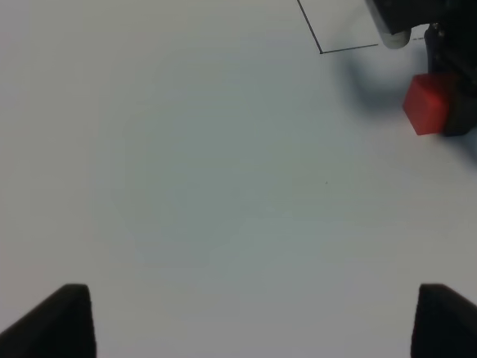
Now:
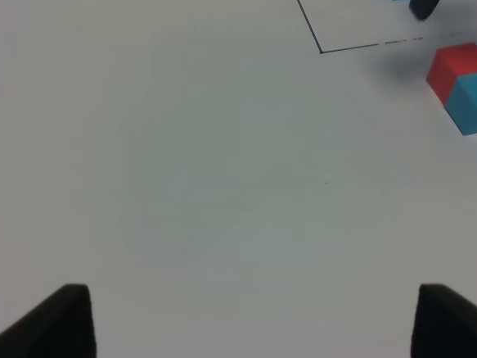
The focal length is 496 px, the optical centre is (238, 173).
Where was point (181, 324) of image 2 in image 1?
[180, 324]
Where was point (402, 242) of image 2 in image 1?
[401, 243]
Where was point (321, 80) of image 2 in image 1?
[320, 81]
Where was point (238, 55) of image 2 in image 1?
[238, 55]
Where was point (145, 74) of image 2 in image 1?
[144, 73]
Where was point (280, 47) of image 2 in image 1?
[279, 47]
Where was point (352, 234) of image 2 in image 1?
[350, 235]
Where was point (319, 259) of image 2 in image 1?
[318, 260]
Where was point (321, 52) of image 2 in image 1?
[321, 52]
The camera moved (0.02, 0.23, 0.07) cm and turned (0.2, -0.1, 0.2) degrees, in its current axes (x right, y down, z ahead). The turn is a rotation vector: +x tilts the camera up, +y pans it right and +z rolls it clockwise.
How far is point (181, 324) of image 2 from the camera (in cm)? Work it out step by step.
Same point in image 1: (180, 324)
Lens distortion: small
Without the rotation = (180, 324) rotated by (-0.2, 0.1, -0.2) degrees = (181, 326)
Parallax in y = 326 − 324 = 2 px, too small to triangulate
Depth by eye ≈ 34.5 cm
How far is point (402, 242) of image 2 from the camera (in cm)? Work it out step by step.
Same point in image 1: (401, 243)
Lens distortion: small
Without the rotation = (401, 243) rotated by (-0.2, 0.1, -0.2) degrees = (402, 244)
Parallax in y = 244 − 242 = 2 px, too small to triangulate
Depth by eye ≈ 37.9 cm
